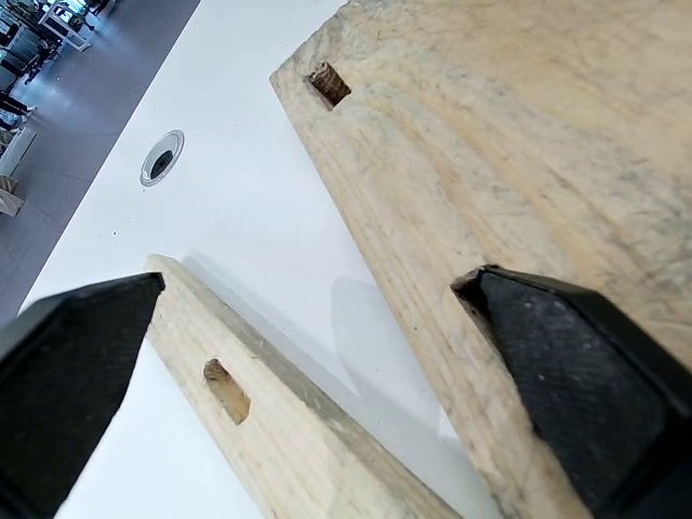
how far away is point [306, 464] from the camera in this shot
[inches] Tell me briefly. Point [306, 464] sits about 3.9 inches away.
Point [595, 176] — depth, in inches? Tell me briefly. I'd say 3.6 inches.
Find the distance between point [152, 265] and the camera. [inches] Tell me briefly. Depth: 7.5 inches.
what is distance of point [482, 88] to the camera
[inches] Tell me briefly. Its depth is about 4.0 inches.
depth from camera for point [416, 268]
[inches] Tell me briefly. It's roughly 3.7 inches from the lens.
